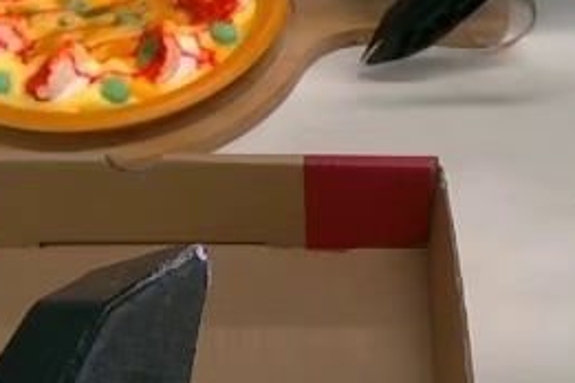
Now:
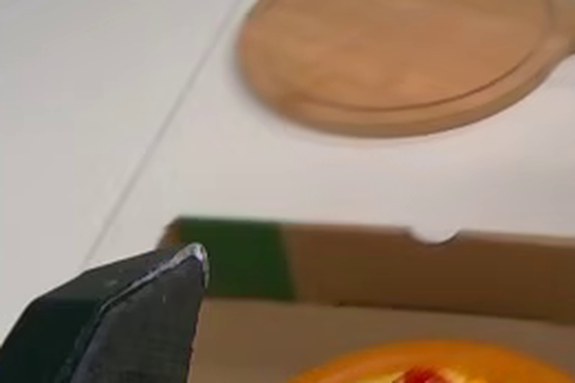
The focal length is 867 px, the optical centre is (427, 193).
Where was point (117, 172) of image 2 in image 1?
out of view
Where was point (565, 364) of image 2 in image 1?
[287, 287]
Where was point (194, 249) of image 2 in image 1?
on the gripper
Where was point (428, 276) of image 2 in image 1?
[135, 206]
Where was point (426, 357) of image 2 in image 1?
hidden
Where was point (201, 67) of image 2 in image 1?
out of view
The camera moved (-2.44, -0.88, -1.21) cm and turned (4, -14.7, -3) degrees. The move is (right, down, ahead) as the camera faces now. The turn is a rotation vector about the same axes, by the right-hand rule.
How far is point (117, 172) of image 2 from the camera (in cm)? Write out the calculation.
Match in image 1: out of view, so can't triangulate
Estimated depth ≈ 44.4 cm
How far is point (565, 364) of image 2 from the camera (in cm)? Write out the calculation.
Match in image 1: (287, 287)
Lens distortion: small
With the camera's turn undone = (287, 287) rotated by (-4, 14.7, 3) degrees = (504, 346)
Shift in x = 504 − 565 = -61 px
Pixels from centre = 504 − 427 = 77 px
Depth = (focal length × move right − pixels from centre × move ahead) ÷ shift = (867 × (-2.44) − 77 × (-1.21)) ÷ (-61) = (-2115.48 − (-93.17)) ÷ (-61) = -2022.31 ÷ (-61) = 33.2 cm
